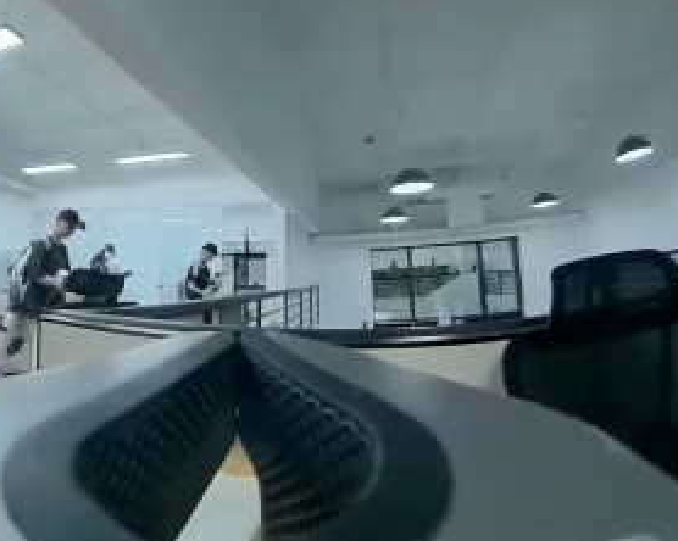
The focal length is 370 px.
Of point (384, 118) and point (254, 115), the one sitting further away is point (384, 118).
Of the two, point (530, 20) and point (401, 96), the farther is point (401, 96).
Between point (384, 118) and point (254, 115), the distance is 2.87 metres.
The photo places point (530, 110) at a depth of 5.30 metres.
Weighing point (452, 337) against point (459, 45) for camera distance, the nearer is point (452, 337).
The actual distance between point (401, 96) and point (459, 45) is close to 1.15 metres.
